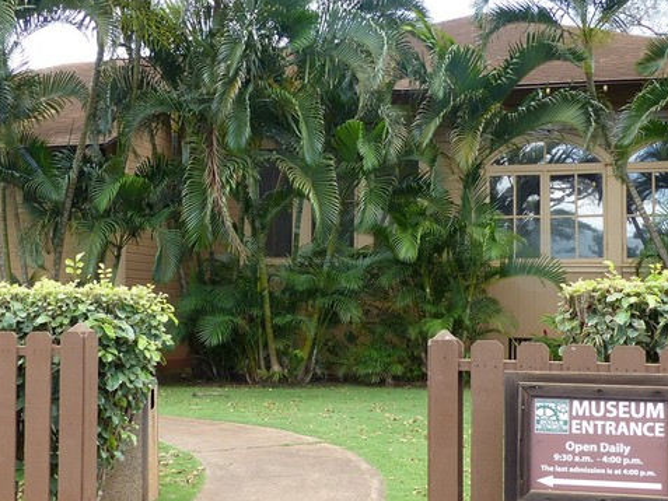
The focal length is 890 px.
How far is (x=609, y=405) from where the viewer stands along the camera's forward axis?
4121mm

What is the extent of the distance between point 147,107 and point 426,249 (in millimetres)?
4791

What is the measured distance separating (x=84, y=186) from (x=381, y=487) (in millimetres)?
9335

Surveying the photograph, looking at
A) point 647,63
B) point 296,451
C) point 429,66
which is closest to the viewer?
point 296,451

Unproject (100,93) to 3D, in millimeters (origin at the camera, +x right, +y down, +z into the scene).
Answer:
(-3804, -2561, 14675)

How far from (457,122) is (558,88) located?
190cm

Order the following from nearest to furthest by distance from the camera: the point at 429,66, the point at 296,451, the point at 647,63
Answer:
1. the point at 296,451
2. the point at 647,63
3. the point at 429,66

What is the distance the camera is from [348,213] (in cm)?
1516

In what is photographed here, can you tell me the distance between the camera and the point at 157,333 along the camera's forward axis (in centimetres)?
597

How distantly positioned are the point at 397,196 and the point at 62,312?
901 centimetres

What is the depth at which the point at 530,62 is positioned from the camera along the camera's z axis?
1327 centimetres

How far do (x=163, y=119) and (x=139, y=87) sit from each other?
0.64 meters

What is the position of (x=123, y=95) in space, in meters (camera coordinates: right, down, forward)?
(-3.43, -2.52, 14.72)

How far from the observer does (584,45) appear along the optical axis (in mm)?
13386

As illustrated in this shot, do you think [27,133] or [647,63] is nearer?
[647,63]

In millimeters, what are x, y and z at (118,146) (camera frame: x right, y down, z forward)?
(-3536, -1709, 14766)

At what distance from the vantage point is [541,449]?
4.16 metres

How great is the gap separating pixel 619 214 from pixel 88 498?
39.5 feet

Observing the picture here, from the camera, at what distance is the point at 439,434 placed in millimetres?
4544

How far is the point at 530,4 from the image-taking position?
525 inches

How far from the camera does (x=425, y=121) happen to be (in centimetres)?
1387

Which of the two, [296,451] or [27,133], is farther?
[27,133]
